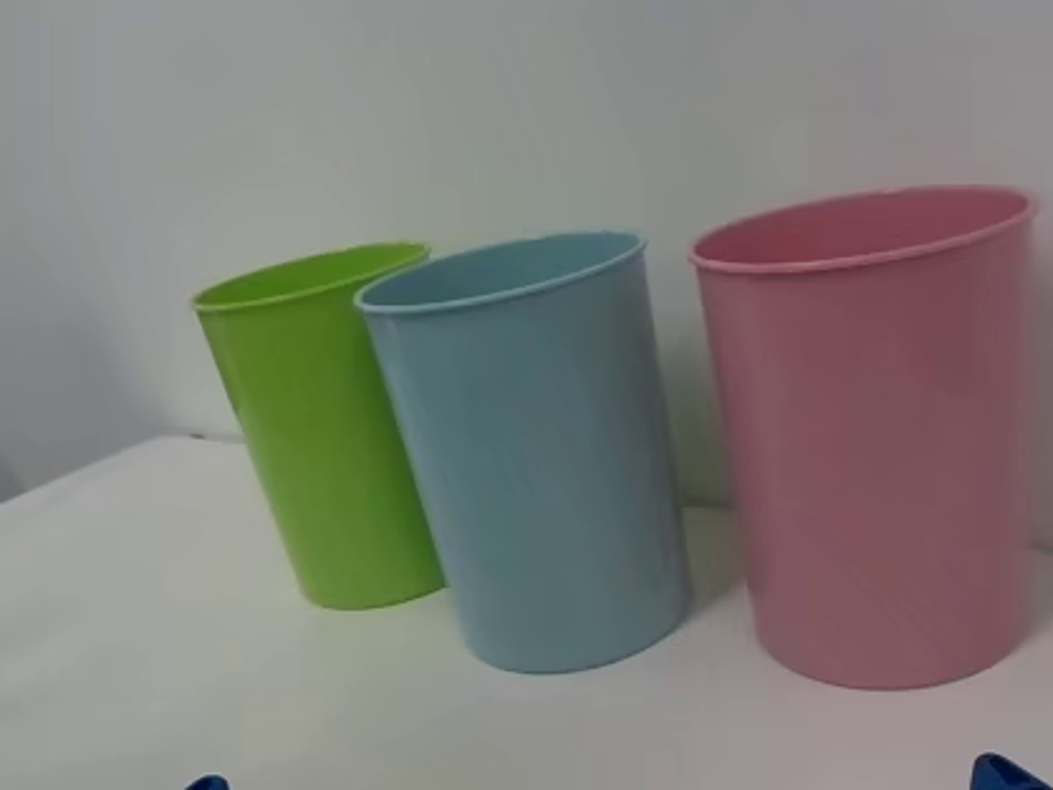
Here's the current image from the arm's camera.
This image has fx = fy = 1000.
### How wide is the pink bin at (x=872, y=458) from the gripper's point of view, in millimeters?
146mm

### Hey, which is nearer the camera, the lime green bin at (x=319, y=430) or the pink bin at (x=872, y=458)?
The pink bin

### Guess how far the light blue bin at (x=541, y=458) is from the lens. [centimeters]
52.3cm

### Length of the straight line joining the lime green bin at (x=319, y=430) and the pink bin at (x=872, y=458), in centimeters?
35.8cm

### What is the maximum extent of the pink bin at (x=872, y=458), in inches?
10.6in

